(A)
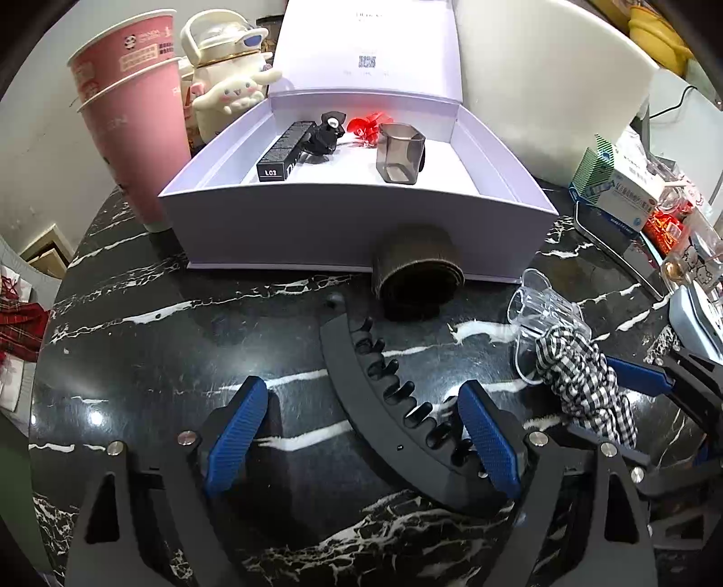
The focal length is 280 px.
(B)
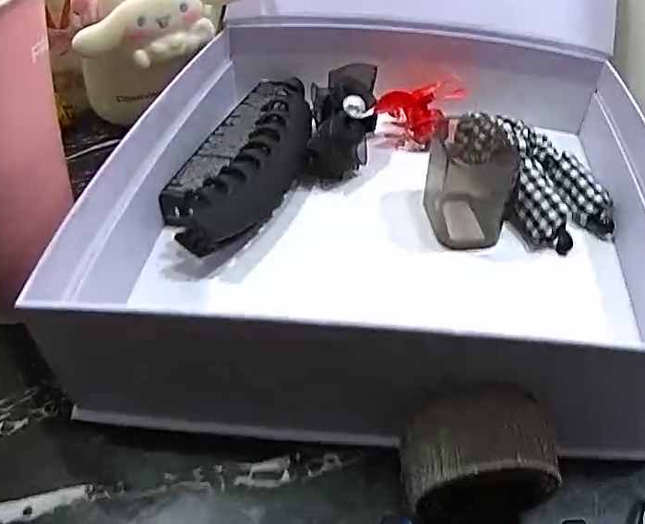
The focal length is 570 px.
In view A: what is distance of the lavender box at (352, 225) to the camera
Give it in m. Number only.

0.135

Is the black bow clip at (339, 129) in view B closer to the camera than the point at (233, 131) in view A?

No.

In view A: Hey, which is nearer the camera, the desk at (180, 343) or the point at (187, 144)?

desk at (180, 343)

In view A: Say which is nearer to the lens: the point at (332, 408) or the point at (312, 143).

point at (332, 408)

